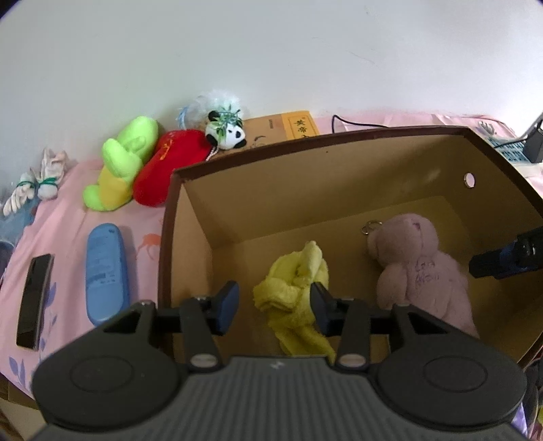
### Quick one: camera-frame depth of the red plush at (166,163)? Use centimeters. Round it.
The depth is 32cm.

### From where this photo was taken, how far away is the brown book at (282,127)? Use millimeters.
The depth is 406mm.

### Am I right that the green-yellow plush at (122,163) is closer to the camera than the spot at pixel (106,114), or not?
Yes

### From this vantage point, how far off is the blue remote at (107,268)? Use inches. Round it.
It's roughly 9in from the lens.

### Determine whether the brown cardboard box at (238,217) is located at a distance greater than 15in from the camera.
No

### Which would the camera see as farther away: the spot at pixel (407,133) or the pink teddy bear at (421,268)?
I'd go with the spot at pixel (407,133).

